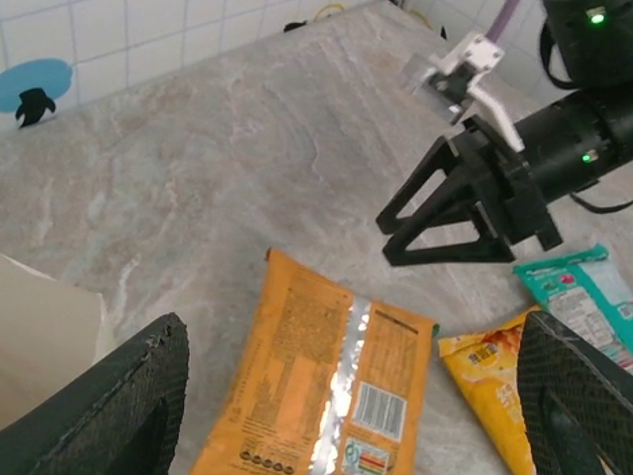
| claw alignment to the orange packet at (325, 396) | left 2 centimeters; down 24 centimeters |
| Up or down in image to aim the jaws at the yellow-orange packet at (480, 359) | down |
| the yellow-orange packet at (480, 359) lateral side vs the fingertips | right |
